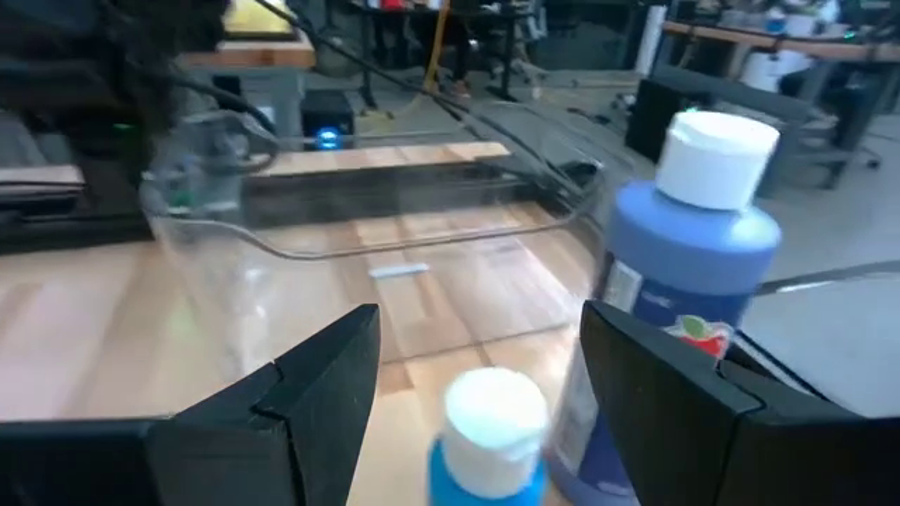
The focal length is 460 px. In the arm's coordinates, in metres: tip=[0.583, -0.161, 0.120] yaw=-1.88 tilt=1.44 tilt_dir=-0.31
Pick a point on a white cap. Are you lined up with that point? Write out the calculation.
White cap: at (492, 423)
Where the gripper would land if it went straight down: (486, 402)
Offset right in the image ≈ 0.002 m
Offset up in the image ≈ -0.007 m
Image right, in the arm's axes = (cos(yaw), sin(yaw)) = (cos(-1.88), sin(-1.88)) = (-0.304, -0.953)
Image up, in the arm's axes = (-sin(yaw), cos(yaw)) = (0.953, -0.304)
Move = offset right × image right + offset up × image up = 0.002 × (-0.304, -0.953) + (-0.007) × (0.953, -0.304) = (-0.007, 0.000) m
Target = tip + move = (0.583, -0.161) + (-0.007, 0.000) = (0.576, -0.161) m
Distance to move = √((-0.007)² + 0.000²) = 0.007 m
Lined up (within 0.02 m)? 0.007 < 0.02, so yes
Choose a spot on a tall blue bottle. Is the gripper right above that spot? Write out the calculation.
Tall blue bottle: at (689, 267)
Where the gripper would land if it went straight down: (486, 402)
Offset right in the image ≈ 0.059 m
Offset up in the image ≈ 0.025 m
Image right, in the arm's axes = (cos(yaw), sin(yaw)) = (cos(-1.88), sin(-1.88)) = (-0.304, -0.953)
Image up, in the arm's axes = (-sin(yaw), cos(yaw)) = (0.953, -0.304)
Move = offset right × image right + offset up × image up = 0.059 × (-0.304, -0.953) + 0.025 × (0.953, -0.304) = (0.006, -0.064) m
Target = tip + move = (0.583, -0.161) + (0.006, -0.064) = (0.589, -0.225) m
Distance to move = √(0.006² + (-0.064)²) = 0.064 m
Lined up (within 0.02 m)? 0.064 ≥ 0.02, so no
